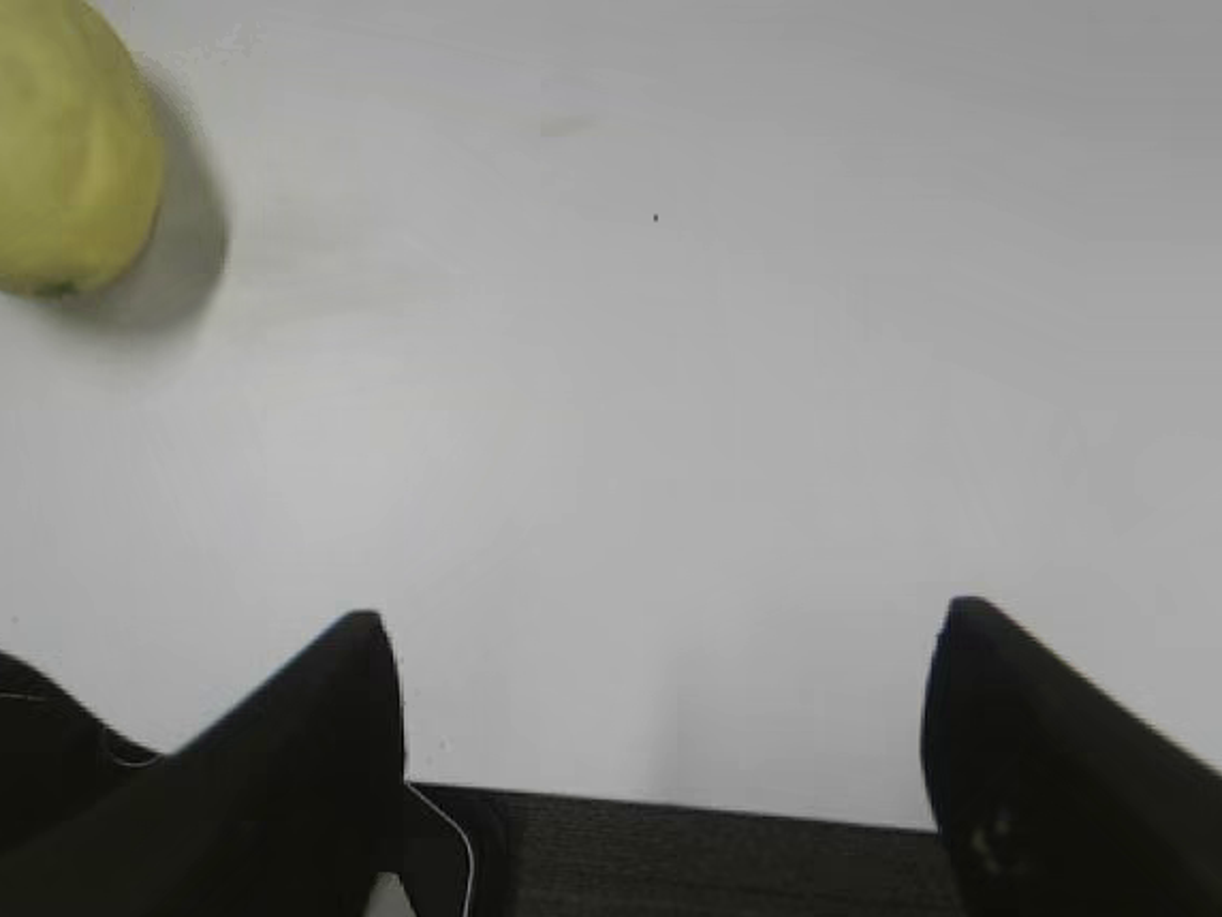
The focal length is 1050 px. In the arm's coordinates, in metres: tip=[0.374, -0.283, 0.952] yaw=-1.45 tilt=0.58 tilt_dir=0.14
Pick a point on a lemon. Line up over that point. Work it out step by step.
Lemon: at (69, 140)
Where the gripper would land: (668, 660)
Error right in the picture ≈ -0.142 m
Error up in the picture ≈ 0.125 m
Picture right, in the arm's axes = (cos(yaw), sin(yaw)) = (cos(-1.45), sin(-1.45)) = (0.121, -0.993)
Picture up, in the arm's axes = (-sin(yaw), cos(yaw)) = (0.993, 0.121)
Move = error right × picture right + error up × picture up = -0.142 × (0.121, -0.993) + 0.125 × (0.993, 0.121) = (0.107, 0.156) m
New position = tip + move = (0.374, -0.283) + (0.107, 0.156) = (0.481, -0.127) m
Distance to move = √(0.107² + 0.156²) = 0.189 m
Lined up before moving (within 0.02 m)? 0.189 ≥ 0.02, so no
